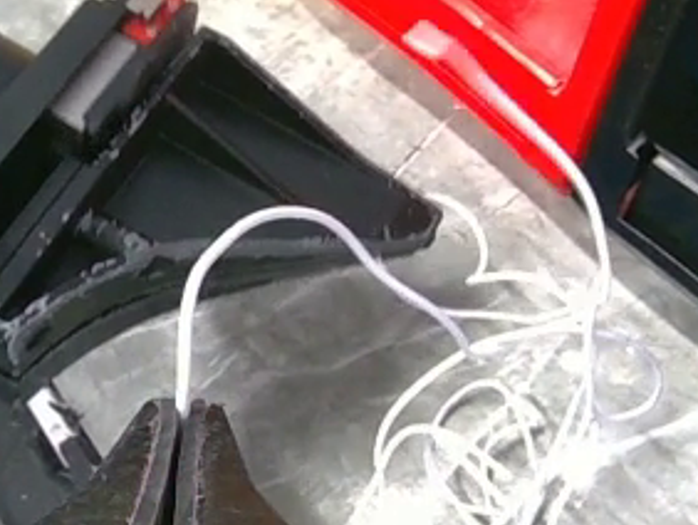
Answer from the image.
In terms of distance to the camera, which is greater: pixel (305, 397) or pixel (73, 256)?
=> Pixel (305, 397).
In terms of distance to the camera, which is greater: pixel (283, 454) or pixel (152, 417)?
=> Pixel (283, 454).
what is distance of pixel (45, 501) to the camera
=> 33.6 cm.
Need depth of pixel (127, 377) from the camera.
=> 33.9 cm.
What depth would a depth sensor at the camera report for pixel (124, 417)?
=> 33.4 cm.
